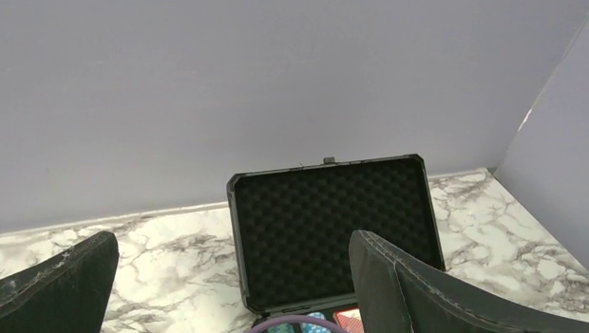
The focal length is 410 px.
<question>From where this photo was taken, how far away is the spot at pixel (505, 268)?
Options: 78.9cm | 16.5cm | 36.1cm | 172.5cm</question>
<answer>78.9cm</answer>
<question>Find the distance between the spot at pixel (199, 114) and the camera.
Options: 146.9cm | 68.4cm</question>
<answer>68.4cm</answer>
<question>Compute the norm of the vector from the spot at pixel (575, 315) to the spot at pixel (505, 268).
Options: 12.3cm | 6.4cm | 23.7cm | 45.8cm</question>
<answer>12.3cm</answer>
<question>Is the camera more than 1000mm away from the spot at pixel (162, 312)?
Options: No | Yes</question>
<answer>No</answer>
